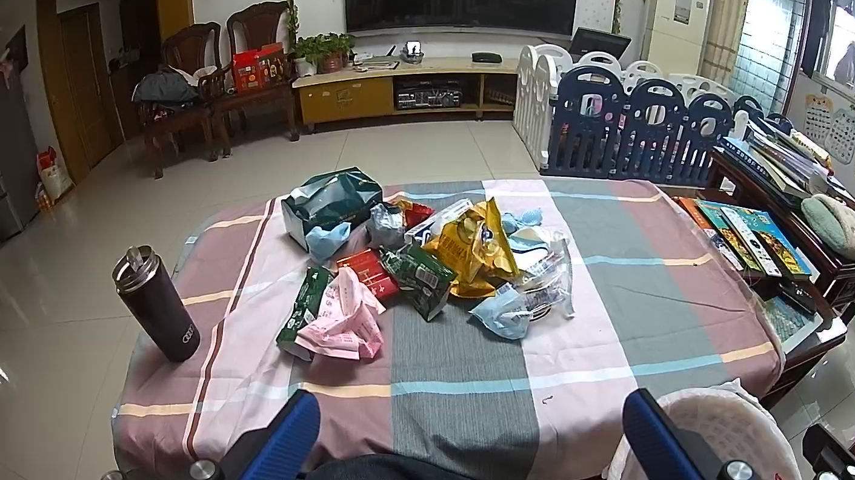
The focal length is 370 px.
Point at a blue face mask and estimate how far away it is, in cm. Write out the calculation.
Pixel: (503, 313)
Edge pixels: (489, 298), (526, 331)
Size in pixels = √((526 − 489)² + (331 − 298)²) = 50 px
True size ≈ 6.2 cm
Depth = focal length × true size ÷ size in pixels = 370 × 6.2 ÷ 50 = 45.9 cm
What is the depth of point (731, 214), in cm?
64.1
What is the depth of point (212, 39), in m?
1.833
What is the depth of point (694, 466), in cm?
7.3
